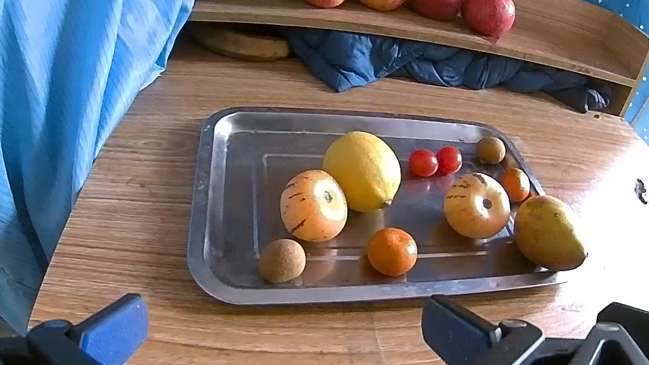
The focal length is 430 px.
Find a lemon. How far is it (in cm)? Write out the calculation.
Position in the image: (360, 161)
Endpoints: (342, 136), (388, 205)
Apparent size = √((388 - 342)² + (205 - 136)²) = 83 px
Actual size ≈ 6.1 cm
Distance = focal length · actual size / apparent size = 430 · 6.1 / 83 = 31.6 cm
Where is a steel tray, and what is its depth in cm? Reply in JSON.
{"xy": [250, 154], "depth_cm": 37.0}
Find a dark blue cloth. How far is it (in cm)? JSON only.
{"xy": [343, 59], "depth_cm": 46.9}
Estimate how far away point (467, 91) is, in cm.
50.5
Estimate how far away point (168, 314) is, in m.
0.252
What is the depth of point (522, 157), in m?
0.411
